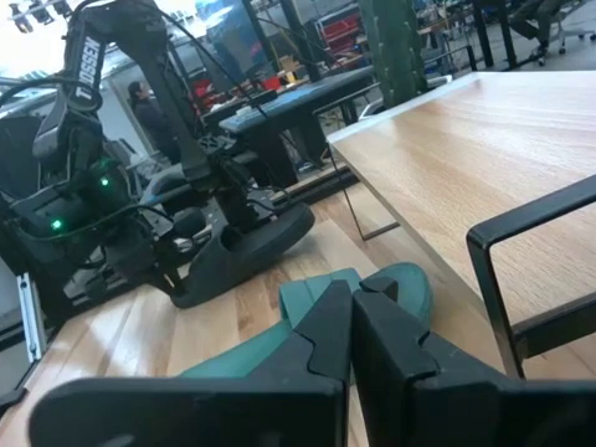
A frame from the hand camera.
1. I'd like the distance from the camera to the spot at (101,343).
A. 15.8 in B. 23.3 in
B
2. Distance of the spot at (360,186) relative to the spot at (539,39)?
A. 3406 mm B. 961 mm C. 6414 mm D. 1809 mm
A
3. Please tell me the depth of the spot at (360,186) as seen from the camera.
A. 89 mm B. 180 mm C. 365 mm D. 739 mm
D
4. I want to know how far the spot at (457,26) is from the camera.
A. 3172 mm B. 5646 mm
A
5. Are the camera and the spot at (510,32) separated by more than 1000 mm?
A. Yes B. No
A
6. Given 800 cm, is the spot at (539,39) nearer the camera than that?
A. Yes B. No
A
